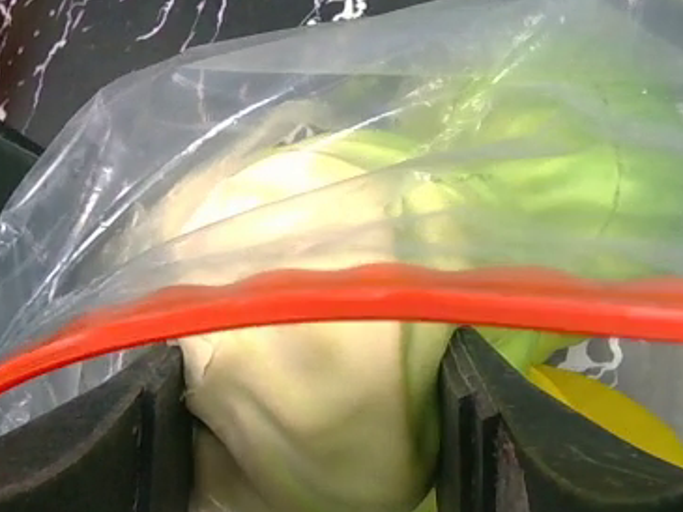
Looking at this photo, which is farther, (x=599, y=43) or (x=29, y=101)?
(x=29, y=101)

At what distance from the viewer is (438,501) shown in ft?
0.43

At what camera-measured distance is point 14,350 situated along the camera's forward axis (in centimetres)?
15.4

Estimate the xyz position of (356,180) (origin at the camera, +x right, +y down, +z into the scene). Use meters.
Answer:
(0.003, -0.014, 0.141)

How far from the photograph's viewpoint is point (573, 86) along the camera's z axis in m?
0.26

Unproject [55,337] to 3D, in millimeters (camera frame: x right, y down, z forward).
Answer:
(-59, 17, 152)

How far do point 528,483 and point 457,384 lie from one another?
0.04 metres

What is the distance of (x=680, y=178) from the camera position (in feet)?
0.83

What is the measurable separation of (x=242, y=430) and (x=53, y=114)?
24.0cm

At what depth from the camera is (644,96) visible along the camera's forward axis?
0.865 feet

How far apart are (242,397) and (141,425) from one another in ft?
0.09

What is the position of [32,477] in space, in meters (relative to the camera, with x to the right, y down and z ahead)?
(-0.029, 0.021, 0.070)

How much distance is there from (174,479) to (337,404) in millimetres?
28

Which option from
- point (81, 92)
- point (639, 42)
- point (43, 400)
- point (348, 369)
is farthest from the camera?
point (81, 92)

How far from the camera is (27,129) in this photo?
1.053 ft

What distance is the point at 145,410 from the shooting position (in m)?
0.10

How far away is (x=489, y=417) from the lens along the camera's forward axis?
0.304ft

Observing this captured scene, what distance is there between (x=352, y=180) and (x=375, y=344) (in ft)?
0.11

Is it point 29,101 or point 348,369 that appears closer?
point 348,369

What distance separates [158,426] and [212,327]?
29mm

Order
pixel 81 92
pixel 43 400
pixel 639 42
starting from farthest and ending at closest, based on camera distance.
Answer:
pixel 81 92
pixel 639 42
pixel 43 400

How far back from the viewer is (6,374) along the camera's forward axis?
151 mm

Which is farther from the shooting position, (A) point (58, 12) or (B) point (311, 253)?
(A) point (58, 12)
